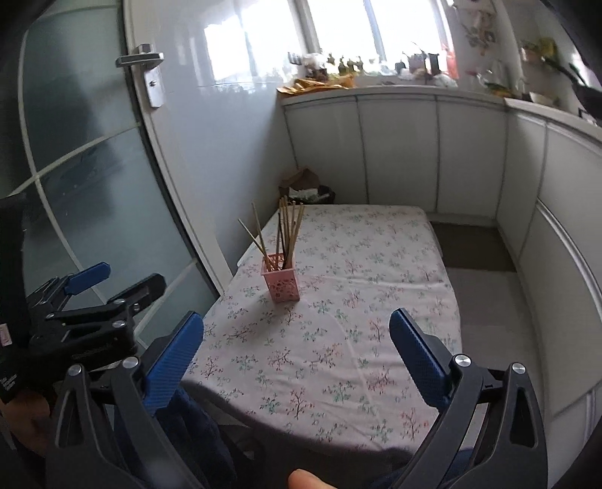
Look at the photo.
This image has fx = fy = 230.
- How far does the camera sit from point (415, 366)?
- Around 8.1 cm.
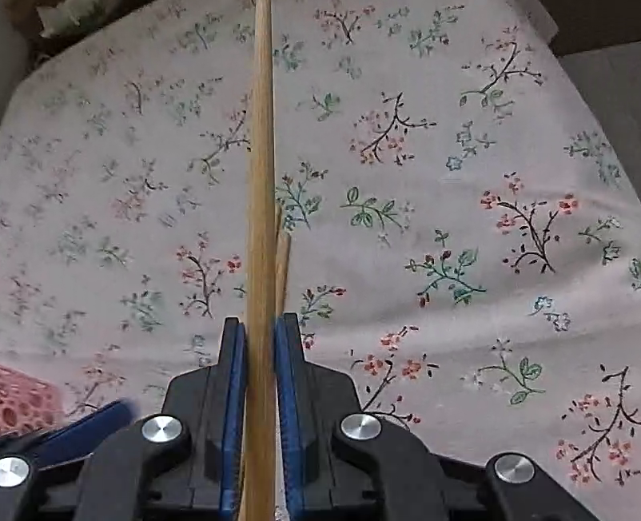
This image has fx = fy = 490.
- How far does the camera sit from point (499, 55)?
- Around 28.4 cm.
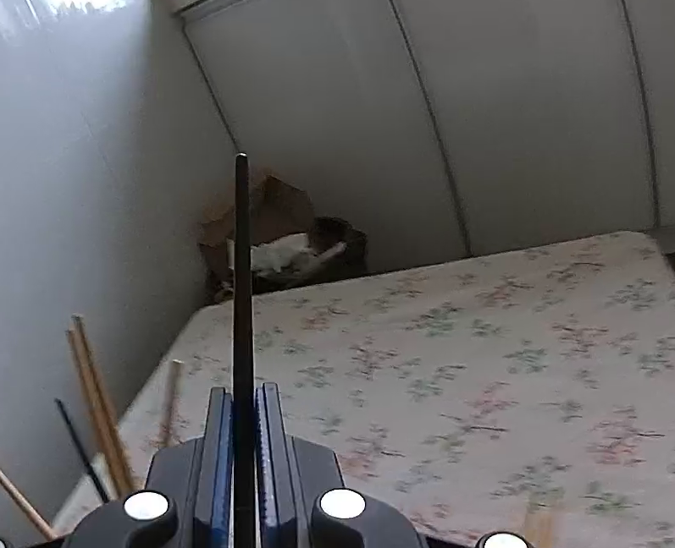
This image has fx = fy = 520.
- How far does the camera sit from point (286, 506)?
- Around 7.8 cm.
